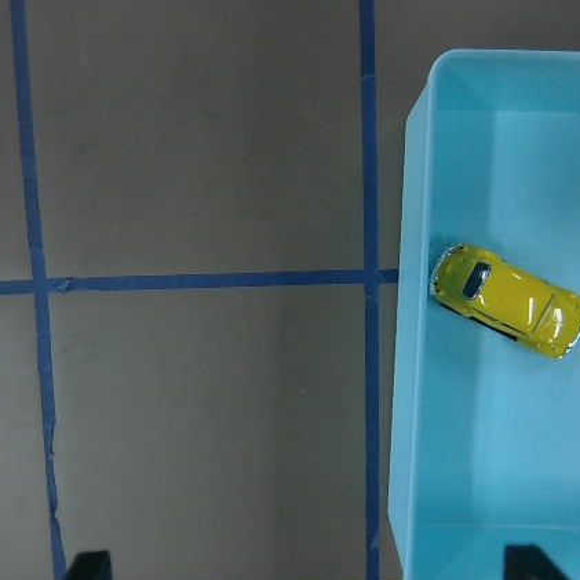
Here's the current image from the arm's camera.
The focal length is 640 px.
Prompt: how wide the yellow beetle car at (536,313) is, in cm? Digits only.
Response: 4.3

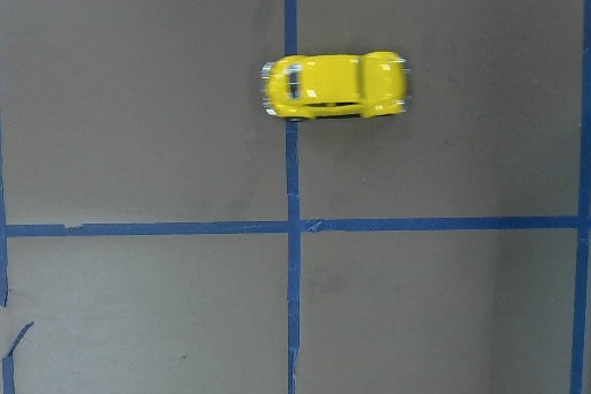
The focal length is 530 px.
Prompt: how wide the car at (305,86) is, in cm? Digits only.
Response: 4.5

